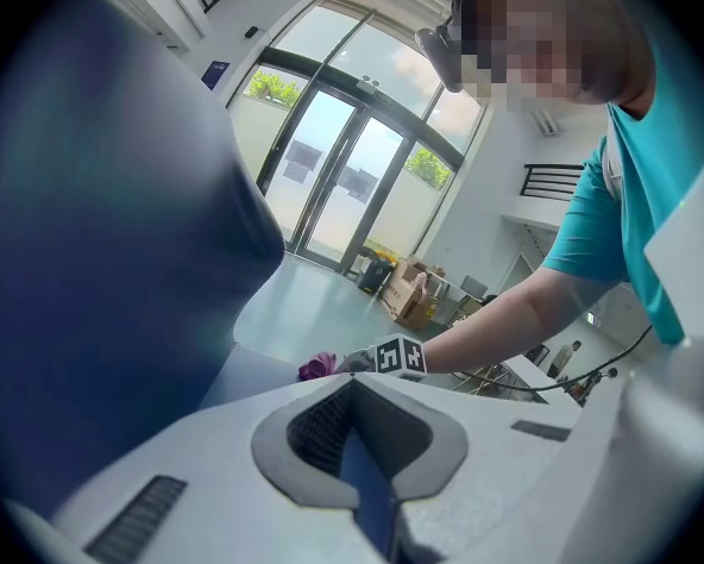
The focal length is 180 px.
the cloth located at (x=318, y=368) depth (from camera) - 37 centimetres
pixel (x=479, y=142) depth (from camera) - 212 centimetres
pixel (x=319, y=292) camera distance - 194 centimetres
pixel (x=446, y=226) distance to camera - 255 centimetres
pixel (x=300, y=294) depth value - 171 centimetres
